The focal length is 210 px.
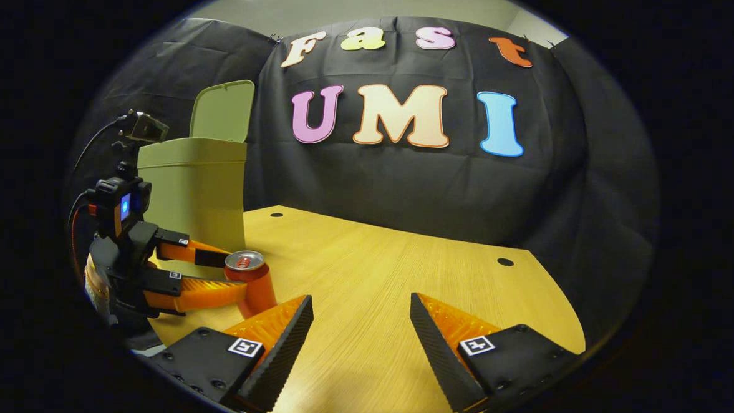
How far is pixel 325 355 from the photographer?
0.168 m

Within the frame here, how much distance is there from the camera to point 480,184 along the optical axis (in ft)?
1.952

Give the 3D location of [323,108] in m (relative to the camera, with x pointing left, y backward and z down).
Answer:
(0.176, -0.773, -0.485)

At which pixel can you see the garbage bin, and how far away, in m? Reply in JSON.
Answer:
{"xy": [191, 191], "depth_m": 0.217}

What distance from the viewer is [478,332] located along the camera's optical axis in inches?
3.00

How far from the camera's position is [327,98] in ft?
2.490

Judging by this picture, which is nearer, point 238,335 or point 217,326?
point 238,335

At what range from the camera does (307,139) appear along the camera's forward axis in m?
0.832

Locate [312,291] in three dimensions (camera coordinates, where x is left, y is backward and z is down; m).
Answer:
(0.089, -0.303, 0.159)

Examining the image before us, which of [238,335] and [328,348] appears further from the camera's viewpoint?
[328,348]

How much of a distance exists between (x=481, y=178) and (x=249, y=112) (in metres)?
0.681

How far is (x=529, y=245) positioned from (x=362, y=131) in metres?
0.780

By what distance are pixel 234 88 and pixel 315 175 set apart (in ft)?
1.837

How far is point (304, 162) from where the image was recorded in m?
0.859

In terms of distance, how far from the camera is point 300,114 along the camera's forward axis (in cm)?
82.7

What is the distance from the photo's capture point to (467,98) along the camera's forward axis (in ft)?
1.828

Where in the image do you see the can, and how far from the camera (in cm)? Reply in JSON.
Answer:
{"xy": [252, 282], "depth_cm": 18.6}

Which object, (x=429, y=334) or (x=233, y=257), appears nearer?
(x=429, y=334)

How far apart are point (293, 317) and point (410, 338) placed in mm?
188
